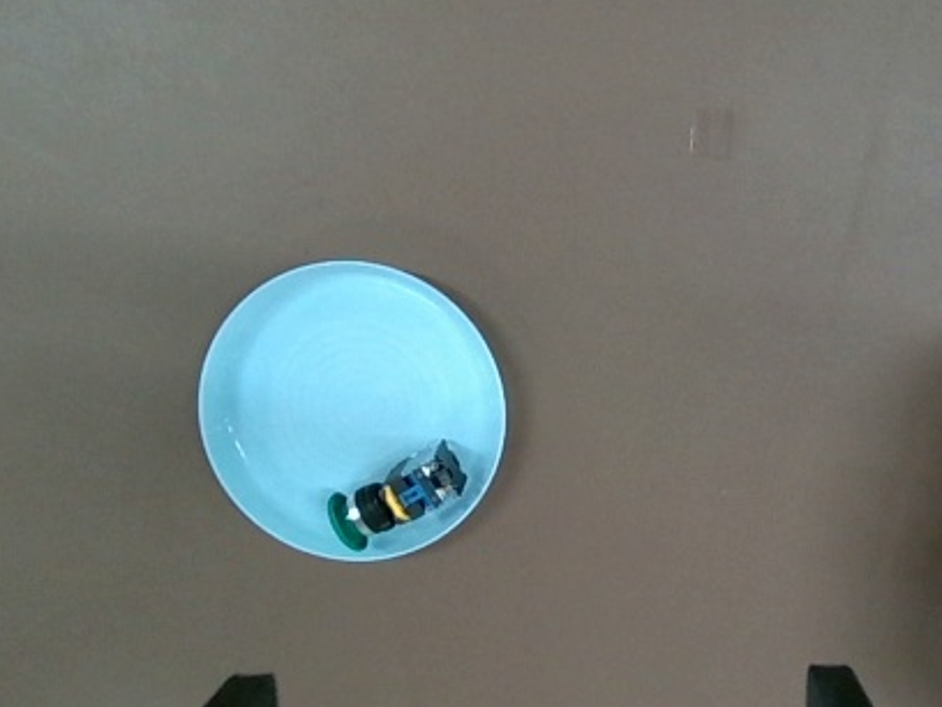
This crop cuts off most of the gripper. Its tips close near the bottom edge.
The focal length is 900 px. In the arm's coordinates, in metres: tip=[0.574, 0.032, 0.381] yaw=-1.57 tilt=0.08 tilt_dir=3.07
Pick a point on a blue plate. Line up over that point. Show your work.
Blue plate: pixel (345, 368)
Where the gripper would land: (592, 342)
Error right in the picture ≈ -0.153 m
Error up in the picture ≈ -0.012 m
Picture right, in the arm's axes = (cos(yaw), sin(yaw)) = (cos(-1.57), sin(-1.57)) = (0.001, -1.000)
Picture up, in the arm's axes = (-sin(yaw), cos(yaw)) = (1.000, 0.001)
Move = error right · picture right + error up · picture up = -0.153 · (0.001, -1.000) + (-0.012) · (1.000, 0.001) = (-0.012, 0.153) m
Target = tip + move = (0.574, 0.032) + (-0.012, 0.153) = (0.562, 0.185) m
Length of the move = √((-0.012)² + 0.153²) = 0.153 m
Lined up to begin with (within 0.02 m)? 0.153 ≥ 0.02, so no
